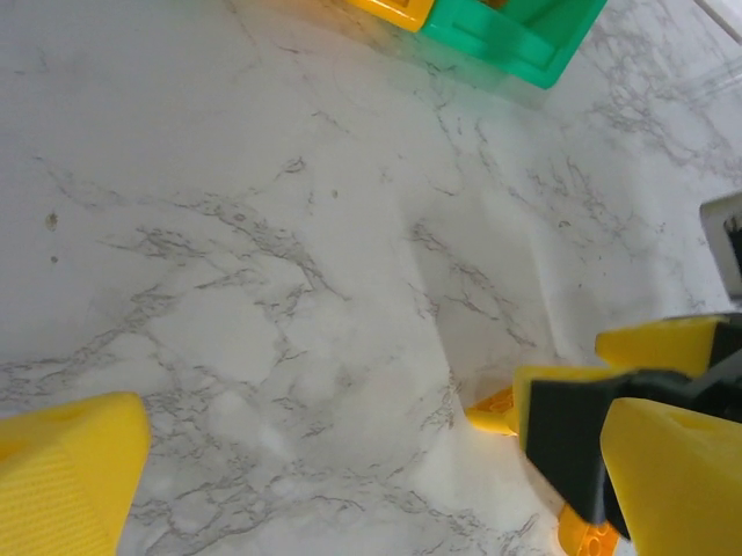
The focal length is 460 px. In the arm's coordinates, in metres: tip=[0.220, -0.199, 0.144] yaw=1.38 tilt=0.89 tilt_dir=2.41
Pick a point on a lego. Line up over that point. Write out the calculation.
Lego: pixel (493, 408)
Going straight down, the gripper lands at: (216, 391)
Gap right in the picture: about 0.158 m
Gap up in the picture: about -0.010 m
Picture right, in the arm's axes = (cos(yaw), sin(yaw)) = (cos(1.38), sin(1.38)) = (0.190, 0.982)
Picture up, in the arm's axes = (-sin(yaw), cos(yaw)) = (-0.982, 0.190)
Move = gap right * picture right + gap up * picture up = 0.158 * (0.190, 0.982) + (-0.010) * (-0.982, 0.190) = (0.040, 0.153) m
Target = tip + move = (0.220, -0.199) + (0.040, 0.153) = (0.260, -0.046) m
Distance to move = sqrt(0.040^2 + 0.153^2) = 0.158 m
Lined up before the move (within 0.02 m)? 0.158 >= 0.02, so no
